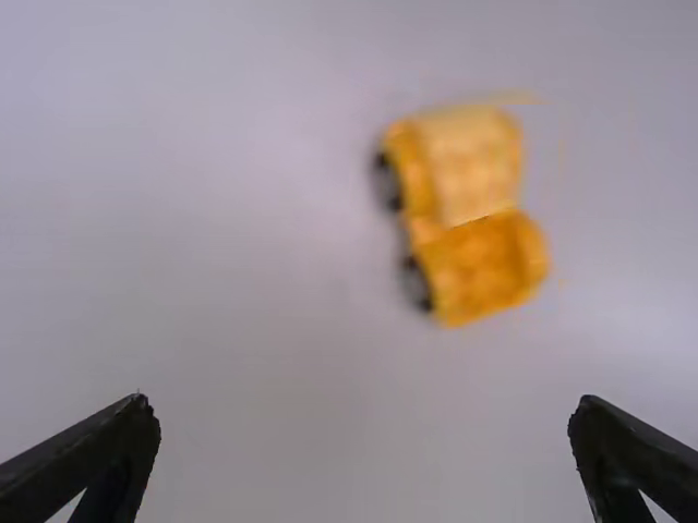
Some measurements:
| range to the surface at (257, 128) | 7.3 inches. |
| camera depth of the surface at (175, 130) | 7.1 inches. |
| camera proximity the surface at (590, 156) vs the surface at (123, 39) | The surface at (123, 39). |
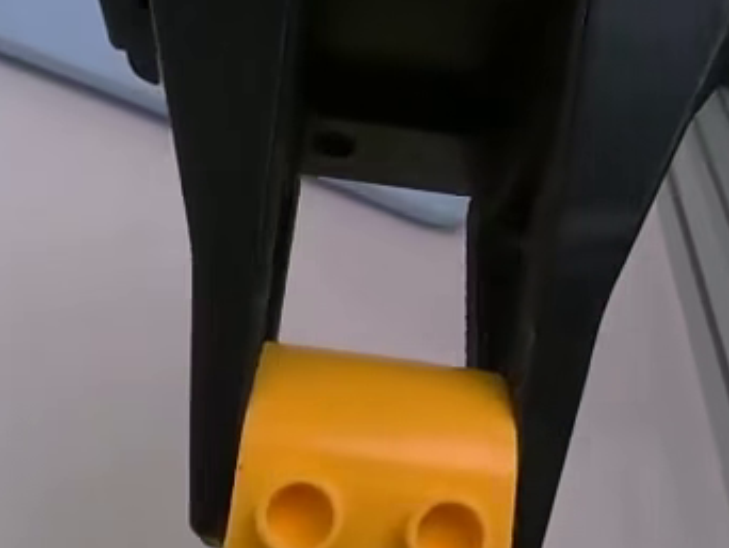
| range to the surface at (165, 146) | 17.8 inches. |
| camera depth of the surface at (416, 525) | 3.4 inches. |
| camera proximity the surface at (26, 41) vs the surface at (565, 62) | The surface at (565, 62). |
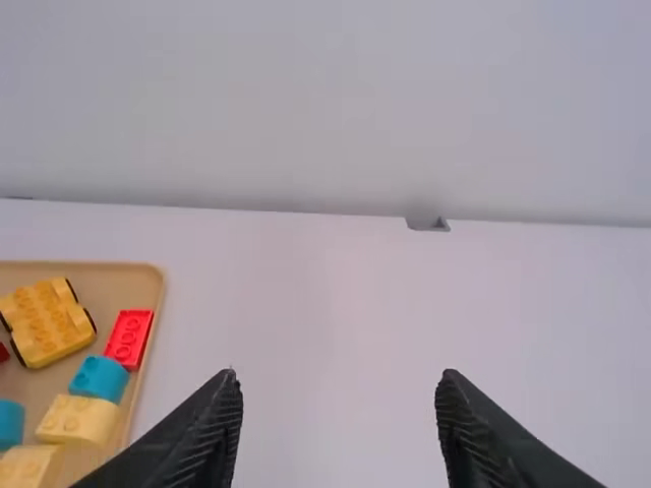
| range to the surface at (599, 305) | 20.3 inches. |
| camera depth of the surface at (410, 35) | 18.2 inches. |
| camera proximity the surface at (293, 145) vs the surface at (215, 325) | The surface at (215, 325). |
